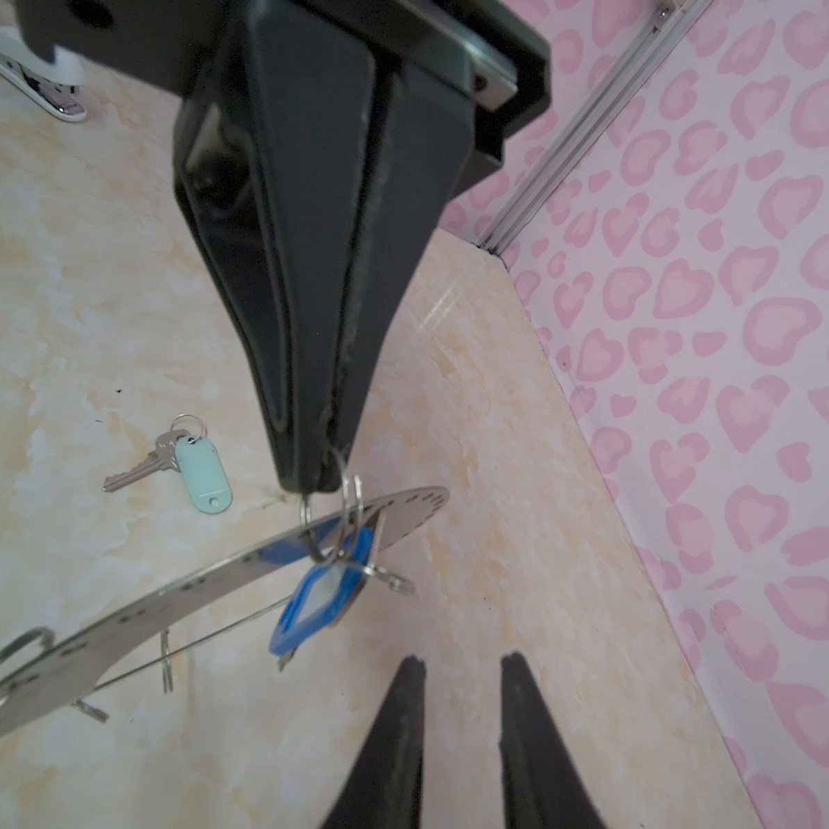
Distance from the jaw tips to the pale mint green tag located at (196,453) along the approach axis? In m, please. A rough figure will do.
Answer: Around 0.18 m
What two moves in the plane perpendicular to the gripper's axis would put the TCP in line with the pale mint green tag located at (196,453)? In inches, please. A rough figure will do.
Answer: 6 in to the left, 2 in down
